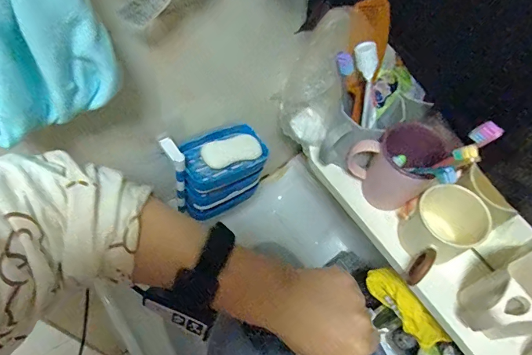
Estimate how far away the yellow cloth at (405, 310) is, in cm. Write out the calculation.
Opposite edges: (370, 269), (438, 343)
True size ≈ 14.8 cm
Size in pixels = √((438 − 370)² + (343 − 269)²) = 100 px
Focal length ≈ 390 px
Depth = focal length × true size / size in pixels = 390 × 14.8 / 100 = 57.7 cm
